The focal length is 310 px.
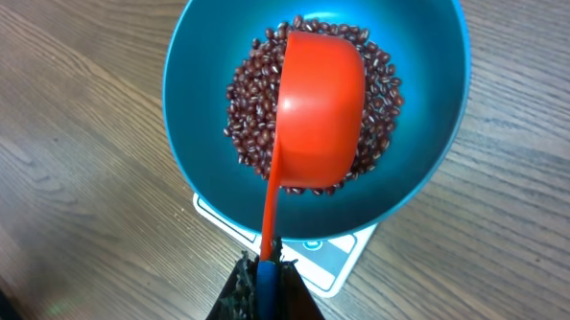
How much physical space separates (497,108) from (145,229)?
339 millimetres

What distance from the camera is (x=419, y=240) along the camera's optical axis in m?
0.235

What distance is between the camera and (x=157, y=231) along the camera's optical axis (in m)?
0.327

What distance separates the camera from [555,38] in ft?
0.676

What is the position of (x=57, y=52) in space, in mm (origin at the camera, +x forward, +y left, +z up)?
(384, 290, 137)

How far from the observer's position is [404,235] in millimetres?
239

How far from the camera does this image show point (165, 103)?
19.2 centimetres

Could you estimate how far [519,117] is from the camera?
0.697 ft

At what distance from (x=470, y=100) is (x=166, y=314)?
0.345 m

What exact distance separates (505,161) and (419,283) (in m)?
0.106

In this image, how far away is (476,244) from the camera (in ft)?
0.729

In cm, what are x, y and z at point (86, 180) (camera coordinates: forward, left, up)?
(36.6, 24.0, -2.5)

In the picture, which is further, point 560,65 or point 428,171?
point 560,65

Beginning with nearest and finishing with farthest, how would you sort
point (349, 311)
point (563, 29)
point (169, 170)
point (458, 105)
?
1. point (458, 105)
2. point (563, 29)
3. point (349, 311)
4. point (169, 170)

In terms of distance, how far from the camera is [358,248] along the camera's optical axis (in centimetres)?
23.1

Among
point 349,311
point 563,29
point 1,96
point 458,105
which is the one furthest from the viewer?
point 1,96

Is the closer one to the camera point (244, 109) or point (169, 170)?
point (244, 109)

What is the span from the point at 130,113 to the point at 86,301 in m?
0.238

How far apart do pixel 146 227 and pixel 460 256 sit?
297 mm

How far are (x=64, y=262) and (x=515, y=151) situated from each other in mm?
488

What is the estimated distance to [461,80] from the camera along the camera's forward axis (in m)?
0.136

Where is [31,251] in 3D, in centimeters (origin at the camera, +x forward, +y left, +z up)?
(40.9, 34.7, -12.5)

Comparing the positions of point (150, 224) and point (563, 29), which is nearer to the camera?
point (563, 29)
